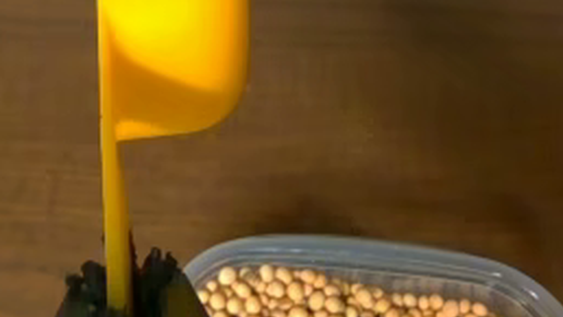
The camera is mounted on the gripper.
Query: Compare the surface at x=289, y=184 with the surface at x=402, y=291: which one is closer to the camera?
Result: The surface at x=402, y=291
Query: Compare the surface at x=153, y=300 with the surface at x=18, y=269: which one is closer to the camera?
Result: The surface at x=153, y=300
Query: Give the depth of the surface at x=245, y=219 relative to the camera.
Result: 38.8 cm
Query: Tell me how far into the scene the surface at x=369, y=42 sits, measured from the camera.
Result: 42.4 cm
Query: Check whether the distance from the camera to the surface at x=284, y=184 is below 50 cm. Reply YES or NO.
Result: YES
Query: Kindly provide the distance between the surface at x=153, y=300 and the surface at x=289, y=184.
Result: 31.1 cm
